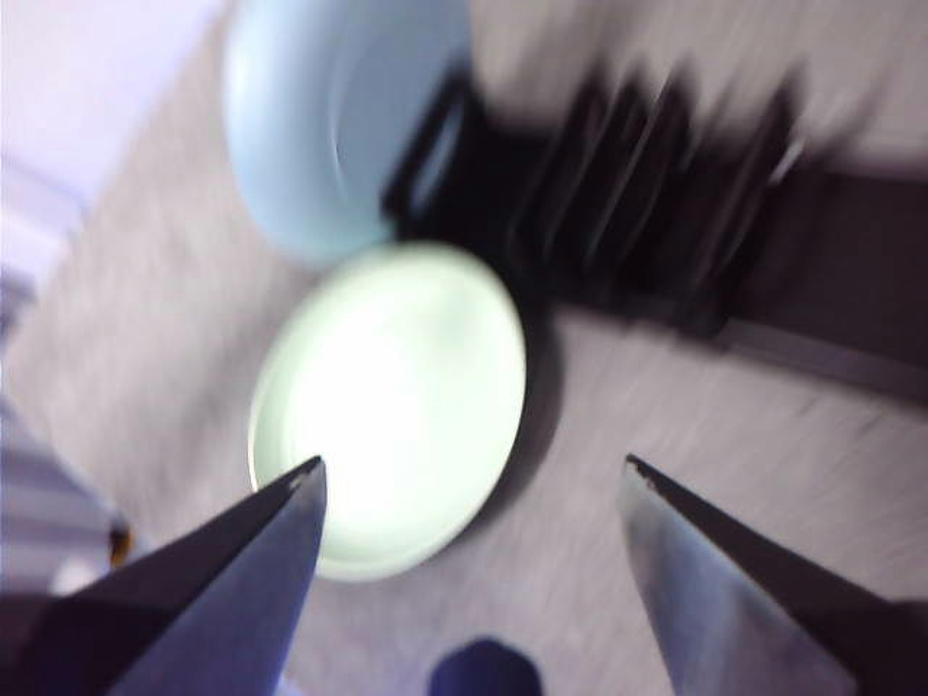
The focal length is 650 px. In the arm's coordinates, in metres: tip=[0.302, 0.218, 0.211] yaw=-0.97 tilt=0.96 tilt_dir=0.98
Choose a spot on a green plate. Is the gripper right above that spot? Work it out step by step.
Green plate: pixel (395, 370)
Spot straight below the gripper: (683, 596)
Gap right in the image ≈ -0.163 m
Gap up in the image ≈ 0.147 m
Image right, in the arm's axes = (cos(yaw), sin(yaw)) = (cos(-0.97), sin(-0.97)) = (0.565, -0.825)
Image up, in the arm's axes = (-sin(yaw), cos(yaw)) = (0.825, 0.565)
Move = gap right × image right + gap up × image up = -0.163 × (0.565, -0.825) + 0.147 × (0.825, 0.565) = (0.029, 0.218) m
Target = tip + move = (0.302, 0.218) + (0.029, 0.218) = (0.331, 0.436) m
Distance to move = √(0.029² + 0.218²) = 0.220 m
Lined up (within 0.02 m)? 0.220 ≥ 0.02, so no
